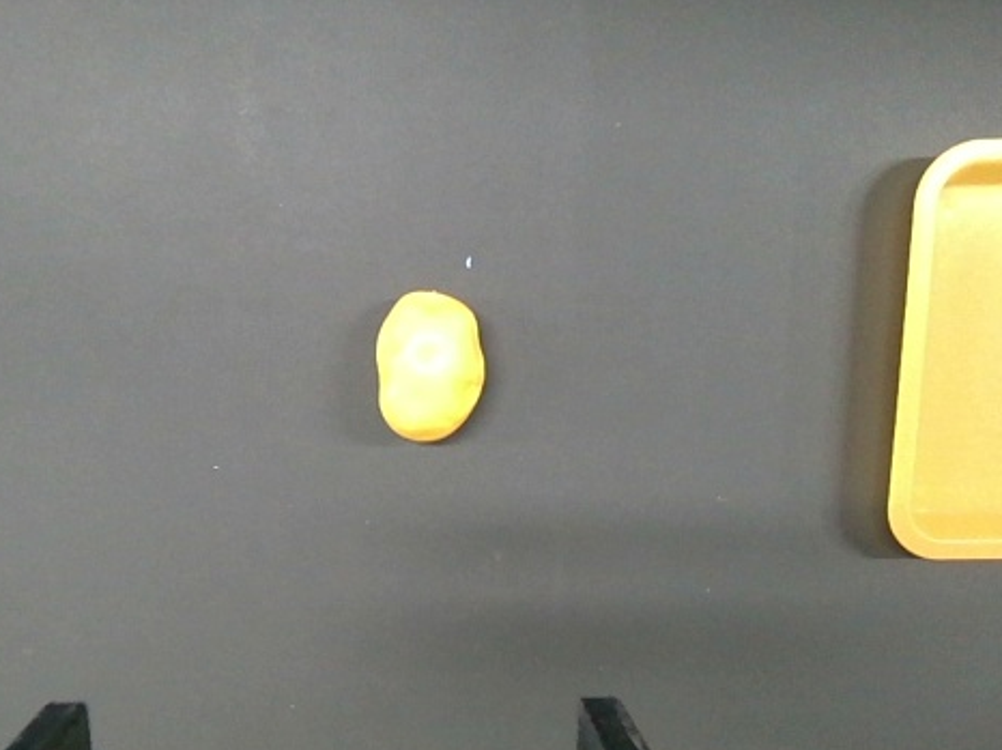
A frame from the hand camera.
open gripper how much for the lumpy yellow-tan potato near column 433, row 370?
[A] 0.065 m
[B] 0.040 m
A

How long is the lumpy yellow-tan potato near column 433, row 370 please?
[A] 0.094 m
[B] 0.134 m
A

